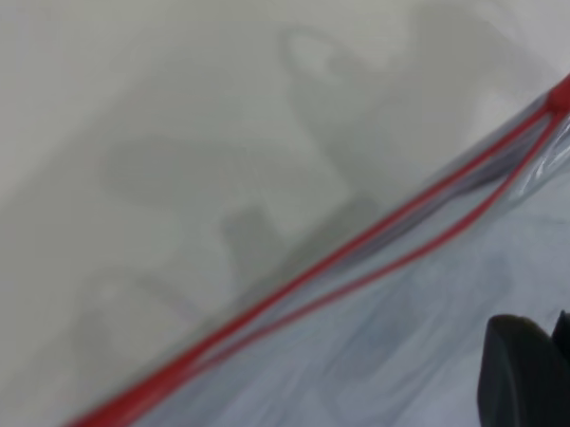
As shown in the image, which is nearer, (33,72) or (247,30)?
(33,72)

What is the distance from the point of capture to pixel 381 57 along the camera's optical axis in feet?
1.365

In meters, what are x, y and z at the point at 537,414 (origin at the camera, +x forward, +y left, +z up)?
(0.090, -0.035, -0.028)

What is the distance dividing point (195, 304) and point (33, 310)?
0.066 metres

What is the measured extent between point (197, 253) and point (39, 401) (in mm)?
90

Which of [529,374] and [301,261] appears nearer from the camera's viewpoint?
[529,374]

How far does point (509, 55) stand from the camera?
47.6cm

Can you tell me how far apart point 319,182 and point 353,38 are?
11.7 cm

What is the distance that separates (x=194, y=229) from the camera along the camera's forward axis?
11.91 inches

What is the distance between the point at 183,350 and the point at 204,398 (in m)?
0.025

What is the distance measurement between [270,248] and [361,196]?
0.226 ft

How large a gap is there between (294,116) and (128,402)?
0.578 ft

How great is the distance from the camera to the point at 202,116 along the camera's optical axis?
0.333m

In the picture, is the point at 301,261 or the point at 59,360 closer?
the point at 59,360

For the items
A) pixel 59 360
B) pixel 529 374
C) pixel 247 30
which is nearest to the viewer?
pixel 529 374

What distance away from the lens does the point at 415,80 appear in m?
0.419

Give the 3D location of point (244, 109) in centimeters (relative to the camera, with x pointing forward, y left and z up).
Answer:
(34.8, 2.2, 5.6)

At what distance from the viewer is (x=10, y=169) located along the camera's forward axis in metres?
0.276

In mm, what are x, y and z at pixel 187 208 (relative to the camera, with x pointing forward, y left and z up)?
(305, 46, 2)

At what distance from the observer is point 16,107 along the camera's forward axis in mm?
289

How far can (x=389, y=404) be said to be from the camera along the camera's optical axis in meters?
0.335

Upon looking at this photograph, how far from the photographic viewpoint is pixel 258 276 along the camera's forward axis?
0.308m

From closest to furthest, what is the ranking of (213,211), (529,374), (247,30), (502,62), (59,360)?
(529,374) < (59,360) < (213,211) < (247,30) < (502,62)
